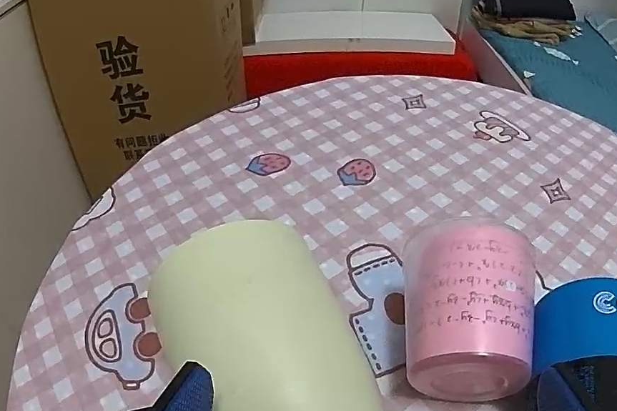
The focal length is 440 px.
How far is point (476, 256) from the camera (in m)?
0.19
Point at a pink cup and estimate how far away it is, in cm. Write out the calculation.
Pixel: (467, 268)
Edge pixels: (406, 309), (532, 309)
Span in the image = 532 − 406 = 126 px
Actual span ≈ 5.6 cm
Depth = focal length × actual span / span in the image = 440 × 5.6 / 126 = 19.6 cm
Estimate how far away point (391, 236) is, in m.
0.28
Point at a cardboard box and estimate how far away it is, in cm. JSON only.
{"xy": [134, 13], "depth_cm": 71.1}
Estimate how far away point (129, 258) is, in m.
0.25
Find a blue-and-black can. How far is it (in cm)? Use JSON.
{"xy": [595, 327], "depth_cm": 16.5}
